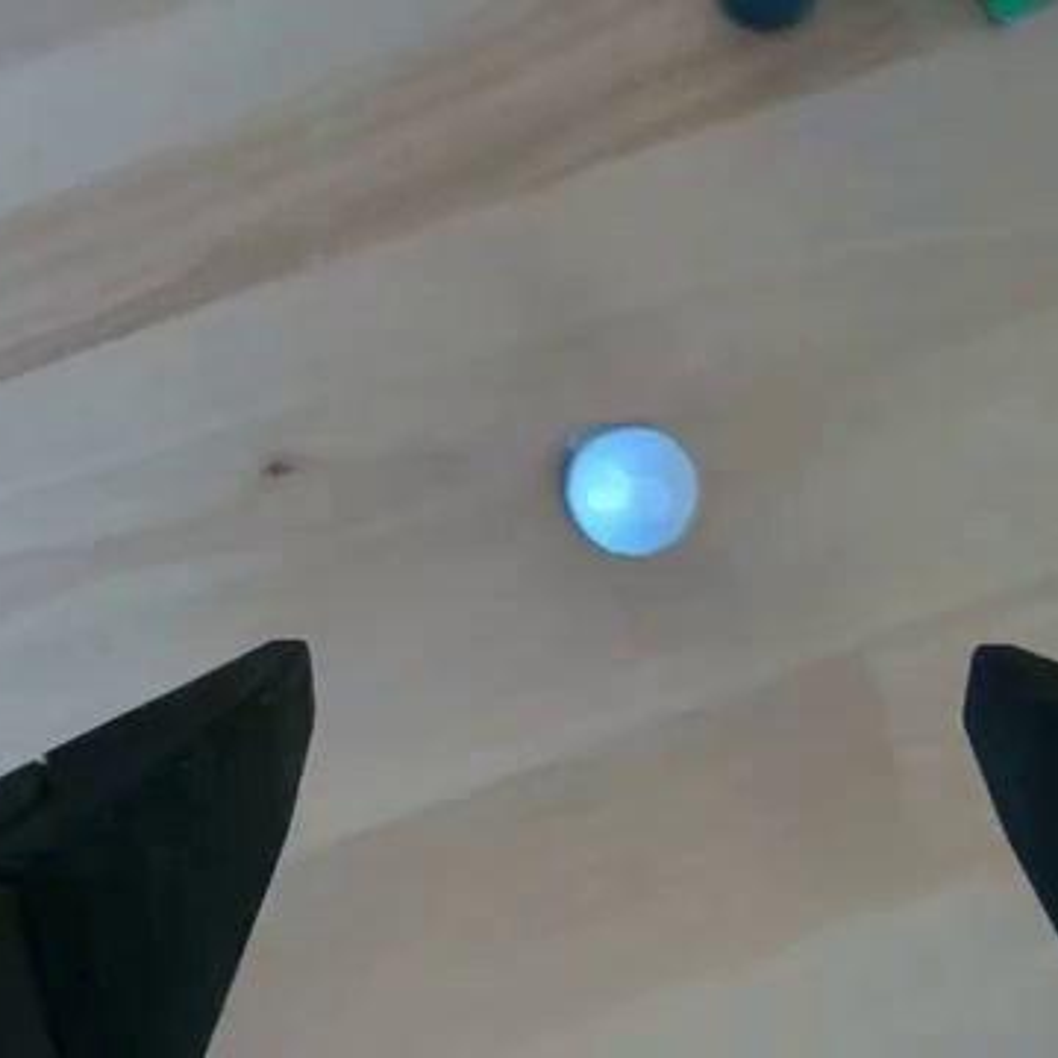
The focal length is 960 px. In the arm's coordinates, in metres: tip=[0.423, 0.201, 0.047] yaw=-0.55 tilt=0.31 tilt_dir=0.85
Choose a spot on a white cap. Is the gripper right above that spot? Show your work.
White cap: at (633, 492)
Where the gripper would land: (600, 611)
Offset right in the image: about -0.001 m
Offset up in the image: about 0.022 m
Image right, in the arm's axes = (cos(yaw), sin(yaw)) = (cos(-0.55), sin(-0.55)) = (0.853, -0.523)
Image up, in the arm's axes = (-sin(yaw), cos(yaw)) = (0.523, 0.853)
Move = offset right * image right + offset up * image up = -0.001 * (0.853, -0.523) + 0.022 * (0.523, 0.853) = (0.011, 0.019) m
New position = tip + move = (0.423, 0.201) + (0.011, 0.019) = (0.434, 0.220) m
Distance to move = sqrt(0.011^2 + 0.019^2) = 0.022 m
Lined up (within 0.02 m)? 0.022 >= 0.02, so no
